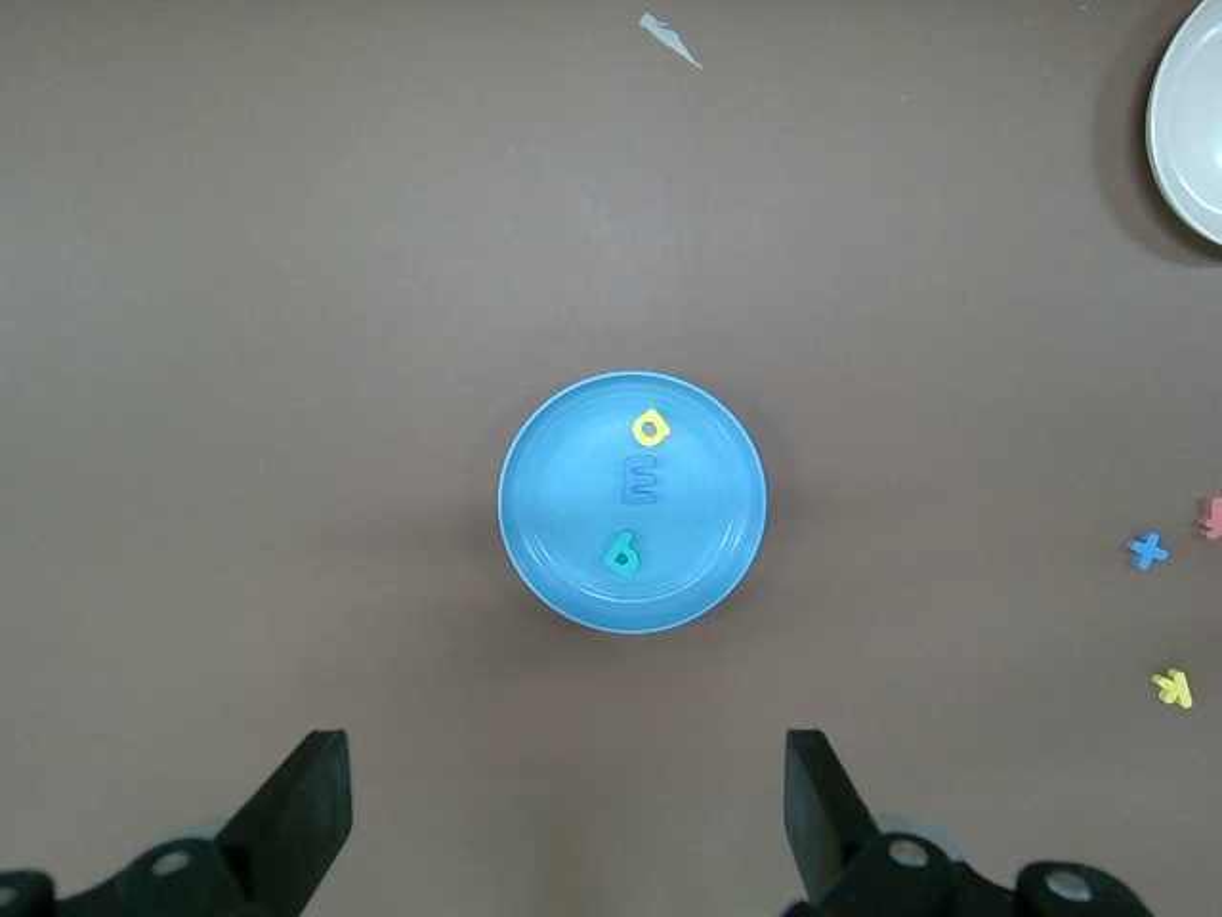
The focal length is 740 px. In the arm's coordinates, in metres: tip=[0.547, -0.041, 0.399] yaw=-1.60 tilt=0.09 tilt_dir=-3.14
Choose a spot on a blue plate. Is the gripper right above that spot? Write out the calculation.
Blue plate: at (554, 554)
Where the gripper would land: (601, 453)
Error right in the image: about -0.037 m
Error up in the image: about -0.076 m
Image right, in the arm's axes = (cos(yaw), sin(yaw)) = (cos(-1.60), sin(-1.60)) = (-0.029, -1.000)
Image up, in the arm's axes = (-sin(yaw), cos(yaw)) = (1.000, -0.029)
Move = error right * image right + error up * image up = -0.037 * (-0.029, -1.000) + (-0.076) * (1.000, -0.029) = (-0.075, 0.039) m
New position = tip + move = (0.547, -0.041) + (-0.075, 0.039) = (0.472, -0.002) m
Length of the move = sqrt((-0.075)^2 + 0.039^2) = 0.085 m
Lined up (within 0.02 m)? 0.085 >= 0.02, so no
